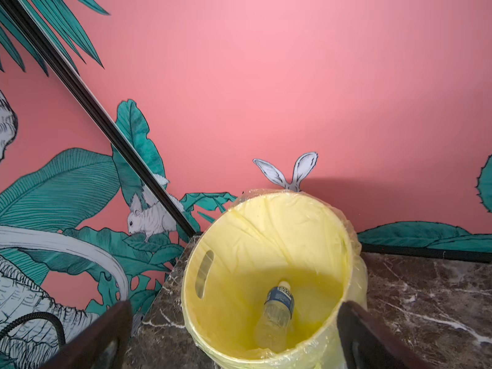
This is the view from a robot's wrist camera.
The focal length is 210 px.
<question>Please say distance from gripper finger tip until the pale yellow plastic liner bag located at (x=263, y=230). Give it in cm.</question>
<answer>33.8</answer>
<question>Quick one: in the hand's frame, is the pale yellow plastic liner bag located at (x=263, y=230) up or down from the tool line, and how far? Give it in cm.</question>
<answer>down: 17.1</answer>
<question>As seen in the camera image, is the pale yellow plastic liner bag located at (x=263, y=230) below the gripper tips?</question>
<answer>no</answer>
